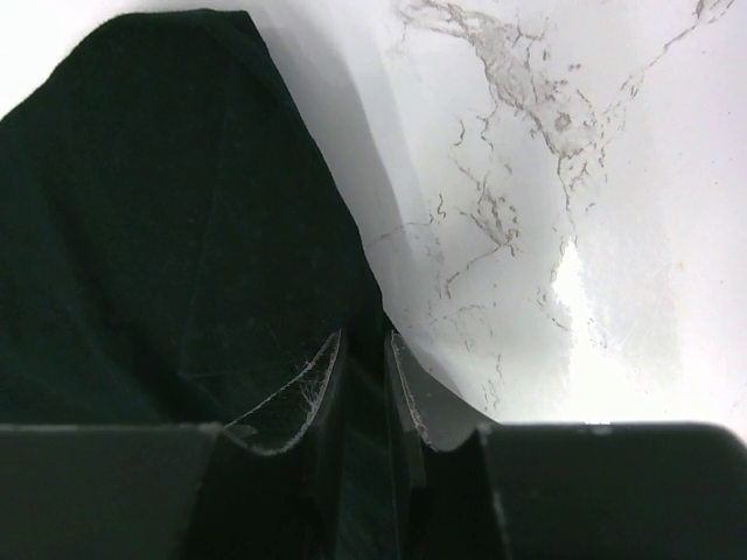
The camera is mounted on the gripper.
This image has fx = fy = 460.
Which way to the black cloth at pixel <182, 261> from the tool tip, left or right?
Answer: The black cloth at pixel <182, 261>? left.
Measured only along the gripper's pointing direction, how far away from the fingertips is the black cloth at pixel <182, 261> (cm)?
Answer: The black cloth at pixel <182, 261>: 3.4cm.
